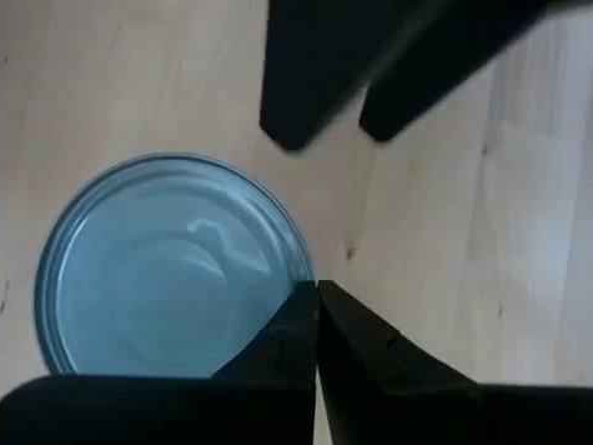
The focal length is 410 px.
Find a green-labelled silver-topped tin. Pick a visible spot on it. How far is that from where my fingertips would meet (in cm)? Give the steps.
Where the fingertips would meet: pixel (308, 299), depth ≈ 11.0 cm
Green-labelled silver-topped tin: pixel (176, 260), depth ≈ 11.7 cm
Ahead = object depth - fingertip depth = 11.7 - 11.0 = 0.7 cm
Right of the fingertips ≈ -3.7 cm
Down from the fingertips ≈ -1.0 cm
Straight-line distance = sqrt(ahead^2 + right^2 + down^2) = sqrt(0.7^2 + (-3.7)^2 + (-1.0)^2) = 3.9 cm
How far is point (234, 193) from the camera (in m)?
0.115
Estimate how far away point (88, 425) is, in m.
0.035
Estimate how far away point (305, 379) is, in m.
0.057
